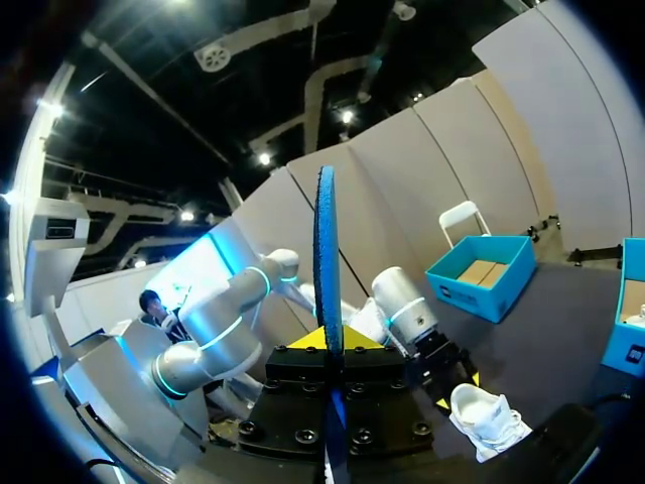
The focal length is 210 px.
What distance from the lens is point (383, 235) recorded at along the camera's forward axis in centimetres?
197.0

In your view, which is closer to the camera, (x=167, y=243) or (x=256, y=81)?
(x=256, y=81)

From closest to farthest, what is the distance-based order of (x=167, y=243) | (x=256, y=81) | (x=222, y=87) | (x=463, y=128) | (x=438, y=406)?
(x=438, y=406) < (x=463, y=128) < (x=222, y=87) < (x=256, y=81) < (x=167, y=243)

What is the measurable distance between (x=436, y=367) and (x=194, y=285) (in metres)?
2.117

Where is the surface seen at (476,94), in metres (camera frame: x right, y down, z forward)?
(1.457, -1.606, 1.410)

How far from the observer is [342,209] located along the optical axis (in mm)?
1816

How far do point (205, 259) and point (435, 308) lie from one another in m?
1.936

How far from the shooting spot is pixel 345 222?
180.8 cm

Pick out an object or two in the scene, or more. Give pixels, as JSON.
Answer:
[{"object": "insole", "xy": [325, 251]}, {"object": "shoe", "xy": [488, 419]}]

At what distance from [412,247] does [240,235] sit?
5.816ft

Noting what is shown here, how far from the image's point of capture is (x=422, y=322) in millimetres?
427

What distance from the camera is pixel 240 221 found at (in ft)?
6.404

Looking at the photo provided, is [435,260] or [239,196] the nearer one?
[435,260]

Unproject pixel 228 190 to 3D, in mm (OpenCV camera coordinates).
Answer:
(-2863, -1529, 4945)

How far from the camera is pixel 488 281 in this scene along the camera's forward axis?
0.693 m

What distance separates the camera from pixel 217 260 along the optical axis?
1788 millimetres

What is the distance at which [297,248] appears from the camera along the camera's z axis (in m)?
1.850

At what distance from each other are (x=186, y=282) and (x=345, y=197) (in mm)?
1758
